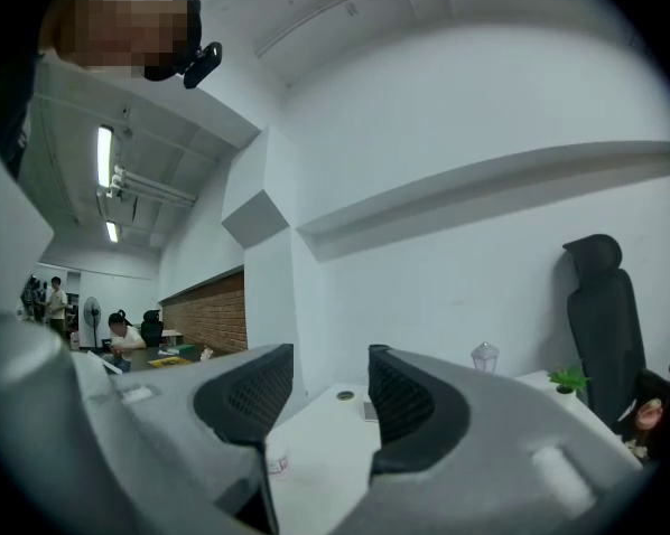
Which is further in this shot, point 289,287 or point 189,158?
point 189,158

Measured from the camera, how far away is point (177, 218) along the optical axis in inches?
116.69

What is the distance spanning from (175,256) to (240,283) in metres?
2.619

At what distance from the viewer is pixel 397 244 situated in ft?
2.297

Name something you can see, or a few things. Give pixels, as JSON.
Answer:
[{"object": "container", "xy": [275, 461]}]

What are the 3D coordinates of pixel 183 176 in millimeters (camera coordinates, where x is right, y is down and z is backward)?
(-2501, -1491, -1970)

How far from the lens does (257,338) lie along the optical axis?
0.799m

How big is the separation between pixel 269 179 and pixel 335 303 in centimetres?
67.6

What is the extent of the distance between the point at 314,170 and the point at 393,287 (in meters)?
0.679

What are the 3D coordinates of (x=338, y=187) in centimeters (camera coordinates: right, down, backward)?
(1.9, -34.8, -68.8)

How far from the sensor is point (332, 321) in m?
0.808

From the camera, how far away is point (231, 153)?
5.582 ft

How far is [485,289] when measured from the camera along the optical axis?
0.508m

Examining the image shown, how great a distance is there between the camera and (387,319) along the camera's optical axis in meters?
0.683

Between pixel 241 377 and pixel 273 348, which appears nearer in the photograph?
pixel 241 377

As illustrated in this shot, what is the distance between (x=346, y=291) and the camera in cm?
79.2

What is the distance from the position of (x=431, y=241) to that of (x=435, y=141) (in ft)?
1.285

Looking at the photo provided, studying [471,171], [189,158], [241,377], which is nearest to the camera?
[241,377]
